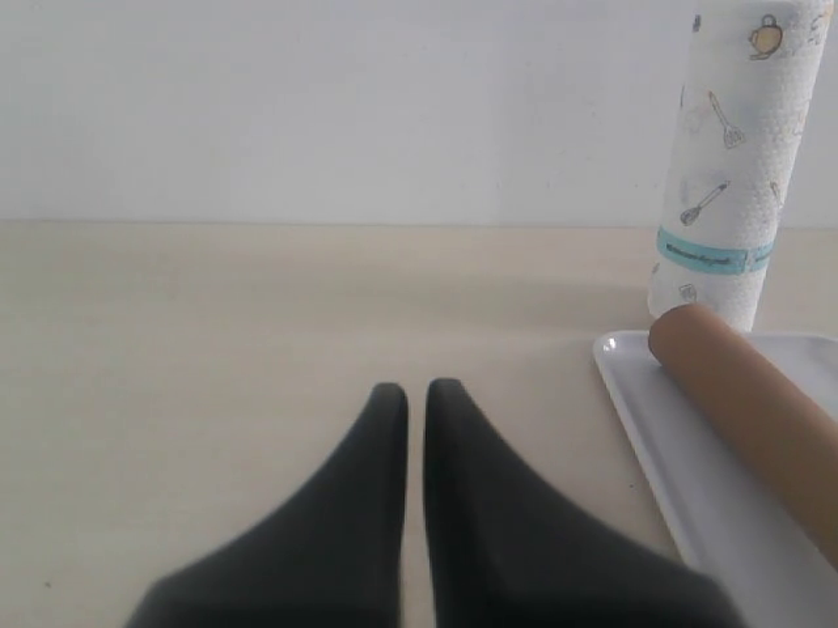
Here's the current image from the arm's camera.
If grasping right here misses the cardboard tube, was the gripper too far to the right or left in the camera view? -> Left.
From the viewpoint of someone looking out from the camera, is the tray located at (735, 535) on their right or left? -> Right.
